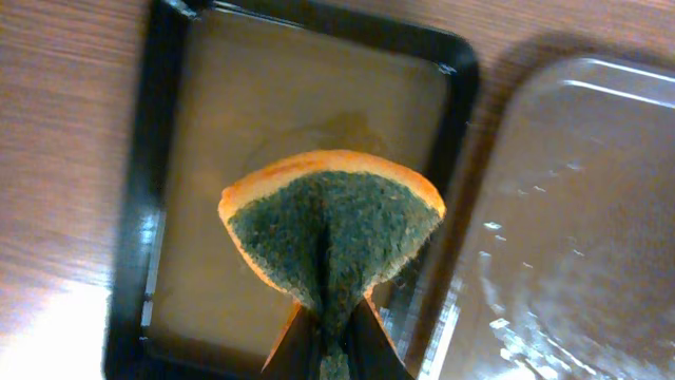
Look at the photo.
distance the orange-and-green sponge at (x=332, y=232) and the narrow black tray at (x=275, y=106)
Around 0.169 metres.
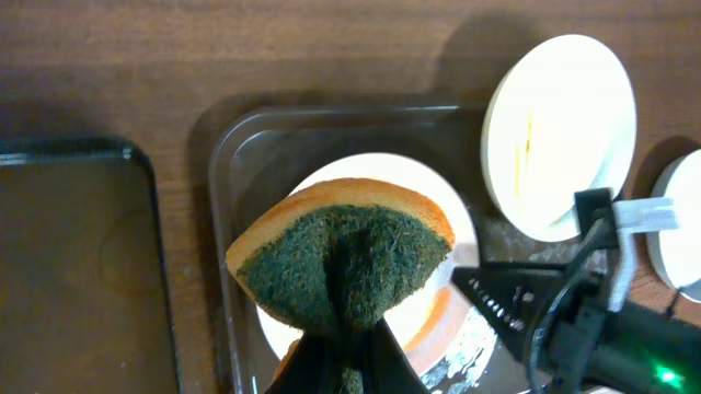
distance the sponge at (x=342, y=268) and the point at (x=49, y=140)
Around 0.213 metres.
